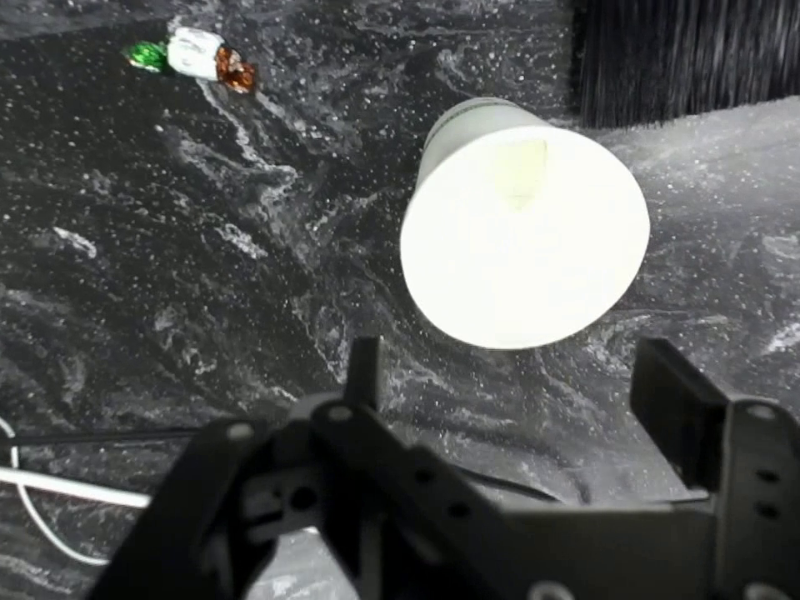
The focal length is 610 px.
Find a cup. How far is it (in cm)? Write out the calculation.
Position in the image: (521, 249)
Endpoints: (414, 189), (628, 287)
Apparent span = √((628 − 414)² + (287 − 189)²) = 235 px
Real span ≈ 7.9 cm
Distance from the camera = focal length × real span ÷ apparent span = 610 × 7.9 ÷ 235 = 20.5 cm
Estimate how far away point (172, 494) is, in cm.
9.7
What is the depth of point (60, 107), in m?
0.295
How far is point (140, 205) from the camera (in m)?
0.320
